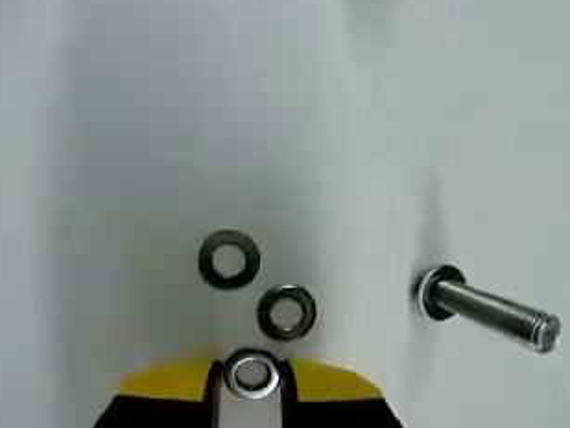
The camera depth at pixel (384, 15) is 0.13 m.
The distance between the lens and pixel (50, 39) is 0.12 m.
In this image, the depth of pixel (246, 194) is roughly 0.13 m.
Pixel (273, 266) is at a depth of 0.13 m.
Of pixel (74, 410) and pixel (478, 332), the one with the larger depth is pixel (478, 332).
The distance of pixel (50, 39) from pixel (478, 332) is about 0.20 m.
The depth of pixel (358, 102) is 0.13 m.
The 3D distance between pixel (384, 15) and pixel (273, 266) comes to 0.10 m.
